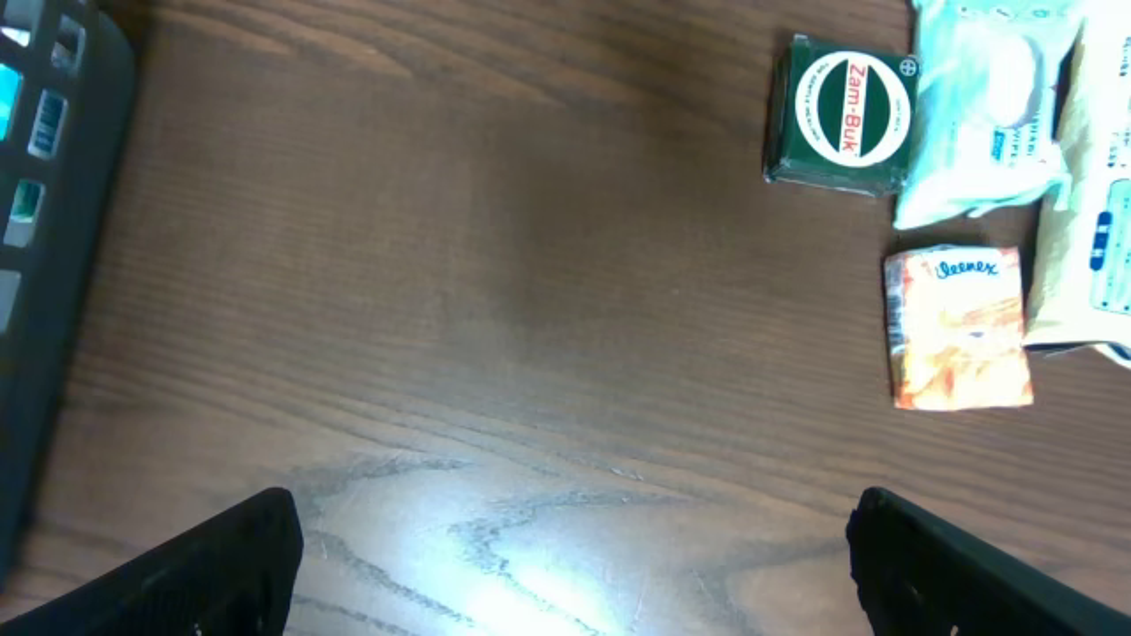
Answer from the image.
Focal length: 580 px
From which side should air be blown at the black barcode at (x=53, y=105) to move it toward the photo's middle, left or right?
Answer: Left
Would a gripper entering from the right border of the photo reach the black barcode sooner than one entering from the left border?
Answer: No
